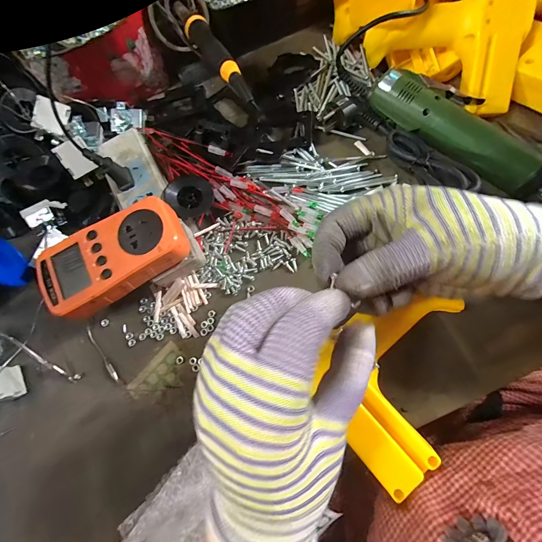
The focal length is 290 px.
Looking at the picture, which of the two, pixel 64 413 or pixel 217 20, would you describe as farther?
pixel 217 20

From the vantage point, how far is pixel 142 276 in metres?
0.27

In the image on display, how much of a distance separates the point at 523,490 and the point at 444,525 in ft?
0.18

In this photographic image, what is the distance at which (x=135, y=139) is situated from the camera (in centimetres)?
32.7

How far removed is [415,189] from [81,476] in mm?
368

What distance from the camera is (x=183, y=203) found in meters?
0.31

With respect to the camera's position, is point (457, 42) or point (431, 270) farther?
point (457, 42)

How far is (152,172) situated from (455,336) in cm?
34.3

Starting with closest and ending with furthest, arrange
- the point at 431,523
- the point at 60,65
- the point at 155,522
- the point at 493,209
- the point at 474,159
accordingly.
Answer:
the point at 493,209 < the point at 431,523 < the point at 155,522 < the point at 474,159 < the point at 60,65

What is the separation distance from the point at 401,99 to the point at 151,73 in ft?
0.97

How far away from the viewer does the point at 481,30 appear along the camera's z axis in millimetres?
271

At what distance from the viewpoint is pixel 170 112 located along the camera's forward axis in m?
0.36

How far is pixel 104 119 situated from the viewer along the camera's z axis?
350 mm

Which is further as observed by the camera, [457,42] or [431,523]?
[457,42]

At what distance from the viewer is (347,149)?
0.33 metres

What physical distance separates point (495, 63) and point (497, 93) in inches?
1.09

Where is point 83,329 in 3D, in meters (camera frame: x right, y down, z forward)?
(-0.196, 0.060, 0.313)

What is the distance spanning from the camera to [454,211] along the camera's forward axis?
163 millimetres

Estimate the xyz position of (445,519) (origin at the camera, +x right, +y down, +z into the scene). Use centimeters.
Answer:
(11.6, 16.3, 19.8)

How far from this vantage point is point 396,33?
287mm

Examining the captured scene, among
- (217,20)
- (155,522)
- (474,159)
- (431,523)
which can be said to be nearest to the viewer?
(431,523)

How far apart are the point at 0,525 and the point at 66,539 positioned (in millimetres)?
69

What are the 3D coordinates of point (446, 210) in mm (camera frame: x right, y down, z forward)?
(100, -35, 165)
